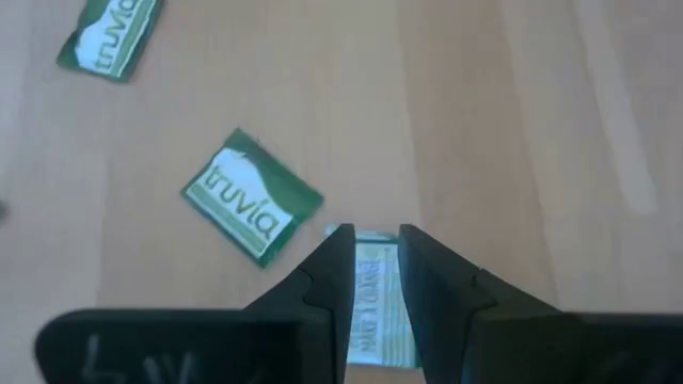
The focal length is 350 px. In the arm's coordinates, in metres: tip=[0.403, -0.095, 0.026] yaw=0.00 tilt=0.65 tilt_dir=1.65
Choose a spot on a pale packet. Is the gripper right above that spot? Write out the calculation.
Pale packet: pixel (375, 288)
Where the gripper would land: (372, 259)
Gap right in the image ≈ 0.001 m
Gap up in the image ≈ -0.011 m
Image right, in the arm's axes = (cos(yaw), sin(yaw)) = (cos(0.00), sin(0.00)) = (1.000, 0.000)
Image up, in the arm's axes = (-sin(yaw), cos(yaw)) = (0.000, 1.000)
Move = gap right · image right + gap up · image up = 0.001 · (1.000, 0.000) + (-0.011) · (0.000, 1.000) = (0.001, -0.011) m
Target = tip + move = (0.403, -0.095) + (0.001, -0.011) = (0.404, -0.106) m
Distance to move = √(0.001² + (-0.011)²) = 0.011 m
Lined up (within 0.02 m)? 0.011 < 0.02, so yes
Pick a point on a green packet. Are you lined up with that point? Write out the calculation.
Green packet: pixel (253, 197)
Where the gripper would land: (372, 259)
Gap right in the image ≈ -0.051 m
Gap up in the image ≈ 0.026 m
Image right, in the arm's axes = (cos(yaw), sin(yaw)) = (cos(0.00), sin(0.00)) = (1.000, 0.000)
Image up, in the arm's axes = (-sin(yaw), cos(yaw)) = (0.000, 1.000)
Move = gap right · image right + gap up · image up = -0.051 · (1.000, 0.000) + 0.026 · (0.000, 1.000) = (-0.051, 0.026) m
Target = tip + move = (0.403, -0.095) + (-0.051, 0.026) = (0.352, -0.069) m
Distance to move = √((-0.051)² + 0.026²) = 0.057 m
Lined up (within 0.02 m)? 0.057 ≥ 0.02, so no
